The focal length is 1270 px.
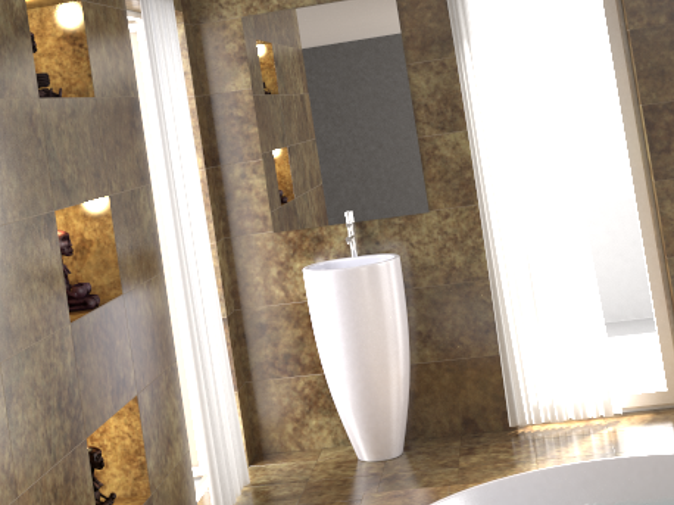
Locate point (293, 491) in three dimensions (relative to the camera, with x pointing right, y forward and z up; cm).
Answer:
(-20, 579, -102)

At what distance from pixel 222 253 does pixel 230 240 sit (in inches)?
4.1

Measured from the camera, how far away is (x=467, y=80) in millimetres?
6085

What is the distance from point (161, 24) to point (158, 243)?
1.00 m

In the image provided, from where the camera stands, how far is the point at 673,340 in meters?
6.29

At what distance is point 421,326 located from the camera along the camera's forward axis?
630cm

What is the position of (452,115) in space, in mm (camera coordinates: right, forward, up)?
(555, 6155, 662)

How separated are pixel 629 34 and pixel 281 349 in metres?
2.26

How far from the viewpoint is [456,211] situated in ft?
20.4

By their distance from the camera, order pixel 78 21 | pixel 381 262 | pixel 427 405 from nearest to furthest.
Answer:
pixel 78 21 → pixel 381 262 → pixel 427 405

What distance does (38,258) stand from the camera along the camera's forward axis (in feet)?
12.5

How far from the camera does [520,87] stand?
239 inches

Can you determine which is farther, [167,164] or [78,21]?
[167,164]

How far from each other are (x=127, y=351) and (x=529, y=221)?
2.33m

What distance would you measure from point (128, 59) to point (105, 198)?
0.73 metres

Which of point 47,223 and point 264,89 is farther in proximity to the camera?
point 264,89

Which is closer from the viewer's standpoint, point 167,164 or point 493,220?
point 167,164

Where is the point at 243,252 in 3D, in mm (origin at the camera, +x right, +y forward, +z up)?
(-464, 6358, 6)

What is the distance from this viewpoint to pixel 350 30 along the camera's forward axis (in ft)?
20.2

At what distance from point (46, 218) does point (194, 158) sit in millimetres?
1889

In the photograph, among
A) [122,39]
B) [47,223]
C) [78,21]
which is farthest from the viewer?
[122,39]

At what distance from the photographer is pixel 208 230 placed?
6.16 m

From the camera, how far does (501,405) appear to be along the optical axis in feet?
20.7
